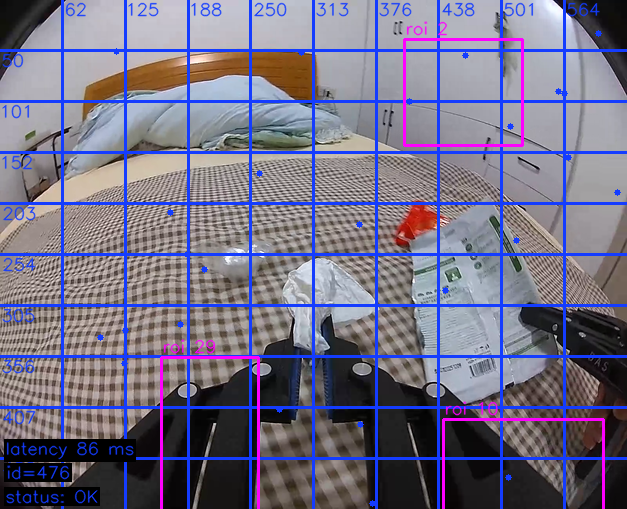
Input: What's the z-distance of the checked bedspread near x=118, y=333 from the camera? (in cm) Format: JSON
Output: {"answer_cm": 15.7}
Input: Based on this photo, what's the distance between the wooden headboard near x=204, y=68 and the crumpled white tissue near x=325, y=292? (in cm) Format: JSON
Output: {"answer_cm": 178.9}
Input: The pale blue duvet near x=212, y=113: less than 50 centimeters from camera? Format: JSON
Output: {"answer": false}
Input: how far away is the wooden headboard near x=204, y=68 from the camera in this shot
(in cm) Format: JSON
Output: {"answer_cm": 110.0}
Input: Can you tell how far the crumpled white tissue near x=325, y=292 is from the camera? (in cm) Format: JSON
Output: {"answer_cm": 12.5}
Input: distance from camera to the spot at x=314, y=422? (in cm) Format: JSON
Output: {"answer_cm": 13.1}
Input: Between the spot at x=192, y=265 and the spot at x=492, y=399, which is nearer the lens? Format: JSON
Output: {"answer": "spot at x=492, y=399"}
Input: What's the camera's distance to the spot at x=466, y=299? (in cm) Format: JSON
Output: {"answer_cm": 17.9}
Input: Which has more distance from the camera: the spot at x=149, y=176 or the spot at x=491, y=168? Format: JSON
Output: {"answer": "spot at x=491, y=168"}
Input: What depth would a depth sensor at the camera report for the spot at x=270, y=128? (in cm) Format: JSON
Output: {"answer_cm": 76.0}
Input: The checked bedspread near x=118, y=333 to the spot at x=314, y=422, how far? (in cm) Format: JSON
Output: {"answer_cm": 18.0}
